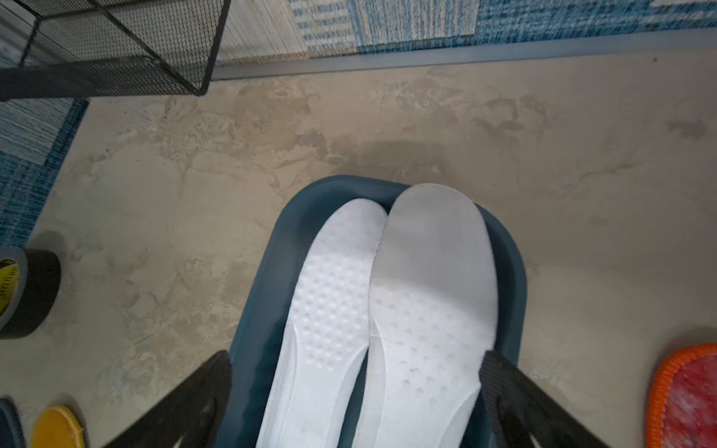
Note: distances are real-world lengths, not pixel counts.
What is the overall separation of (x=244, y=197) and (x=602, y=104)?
1.139ft

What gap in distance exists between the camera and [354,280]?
0.621 ft

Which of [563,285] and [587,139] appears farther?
[587,139]

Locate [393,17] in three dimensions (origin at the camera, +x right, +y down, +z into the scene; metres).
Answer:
(0.037, -0.207, 0.277)

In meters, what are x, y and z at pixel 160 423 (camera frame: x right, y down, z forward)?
(-0.049, 0.046, 0.064)

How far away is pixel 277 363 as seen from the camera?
0.199 meters

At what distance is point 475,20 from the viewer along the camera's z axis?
0.867ft

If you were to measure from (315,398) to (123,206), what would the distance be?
0.342 m

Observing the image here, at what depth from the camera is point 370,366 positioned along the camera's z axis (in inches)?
5.94

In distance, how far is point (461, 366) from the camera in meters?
0.141

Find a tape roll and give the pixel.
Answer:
(21,294)

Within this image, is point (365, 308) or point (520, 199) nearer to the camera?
point (365, 308)

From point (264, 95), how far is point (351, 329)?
28.4 centimetres

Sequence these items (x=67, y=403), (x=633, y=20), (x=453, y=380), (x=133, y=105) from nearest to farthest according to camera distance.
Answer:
(x=453, y=380) → (x=633, y=20) → (x=67, y=403) → (x=133, y=105)

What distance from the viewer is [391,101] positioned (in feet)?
0.896

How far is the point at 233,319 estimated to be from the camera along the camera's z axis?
25.4 centimetres

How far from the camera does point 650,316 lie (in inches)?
6.94

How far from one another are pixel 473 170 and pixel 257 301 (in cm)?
20.6
